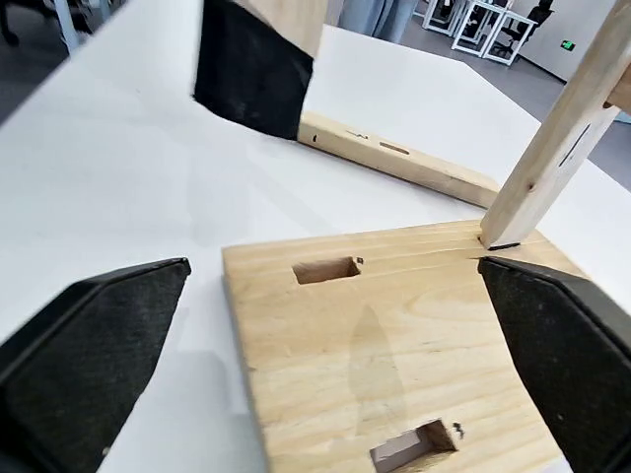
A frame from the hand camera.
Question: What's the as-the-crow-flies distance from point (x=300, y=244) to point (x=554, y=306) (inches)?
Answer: 4.9 in or so.

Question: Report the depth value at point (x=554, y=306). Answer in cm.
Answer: Depth: 6.6 cm.

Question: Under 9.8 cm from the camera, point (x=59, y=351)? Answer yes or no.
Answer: Yes.

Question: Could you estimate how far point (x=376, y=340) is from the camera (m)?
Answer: About 0.138 m.

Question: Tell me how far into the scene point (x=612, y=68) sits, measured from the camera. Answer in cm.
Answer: Point (x=612, y=68) sits about 14.9 cm away.

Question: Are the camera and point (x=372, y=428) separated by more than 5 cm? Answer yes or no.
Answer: Yes.

